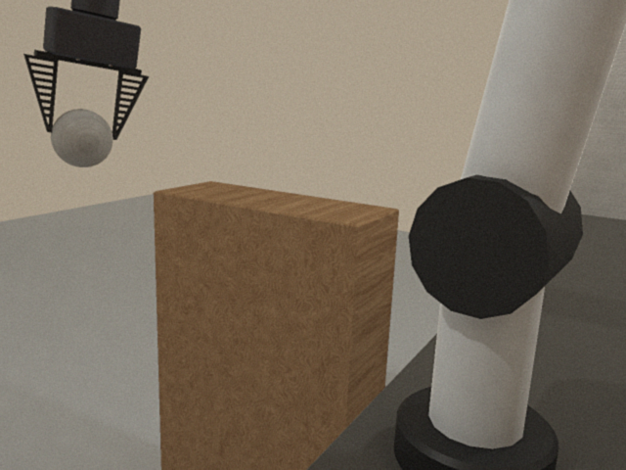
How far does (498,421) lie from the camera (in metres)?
0.40

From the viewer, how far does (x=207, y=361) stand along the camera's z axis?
1.41m

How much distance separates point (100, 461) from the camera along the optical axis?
70.94 inches

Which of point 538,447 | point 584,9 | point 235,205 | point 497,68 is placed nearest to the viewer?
point 584,9

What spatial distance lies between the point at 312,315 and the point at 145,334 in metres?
1.72

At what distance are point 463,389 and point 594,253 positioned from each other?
78.3cm

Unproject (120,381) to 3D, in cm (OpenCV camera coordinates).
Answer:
(-76.4, 58.1, 228.5)

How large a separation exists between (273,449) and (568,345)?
879 millimetres

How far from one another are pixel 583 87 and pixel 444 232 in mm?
117

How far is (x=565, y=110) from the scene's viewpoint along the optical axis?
338 mm

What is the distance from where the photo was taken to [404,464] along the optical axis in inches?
16.61

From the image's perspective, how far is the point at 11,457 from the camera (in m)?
1.80

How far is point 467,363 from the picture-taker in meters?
0.40

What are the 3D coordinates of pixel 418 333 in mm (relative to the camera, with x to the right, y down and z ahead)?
(523, 489, 2857)

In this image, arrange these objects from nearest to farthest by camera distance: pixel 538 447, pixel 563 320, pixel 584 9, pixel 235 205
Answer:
1. pixel 584 9
2. pixel 538 447
3. pixel 563 320
4. pixel 235 205

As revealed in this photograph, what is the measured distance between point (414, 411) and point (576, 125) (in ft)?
0.79

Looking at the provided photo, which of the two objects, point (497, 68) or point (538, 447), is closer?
point (497, 68)

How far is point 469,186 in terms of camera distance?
14.00 inches

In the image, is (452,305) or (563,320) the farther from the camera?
(563,320)

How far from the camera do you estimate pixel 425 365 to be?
1.958 ft

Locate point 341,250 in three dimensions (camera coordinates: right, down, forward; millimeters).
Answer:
(58, 30, 1153)

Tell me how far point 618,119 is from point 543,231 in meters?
1.18
